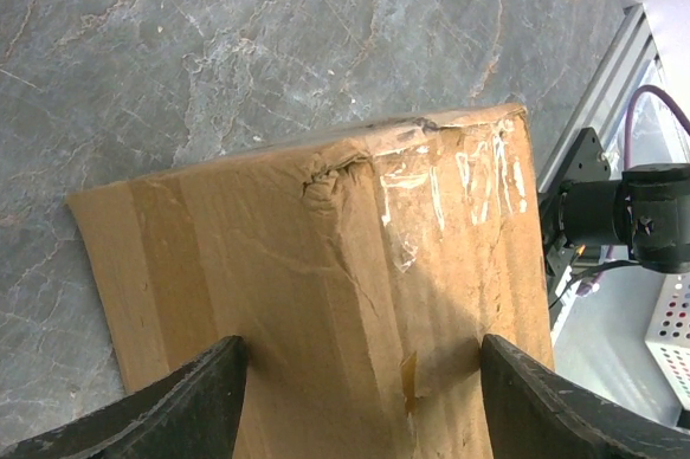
How far is the cardboard @ (339,245) from my fingertips? Roughly is fine.
5 centimeters
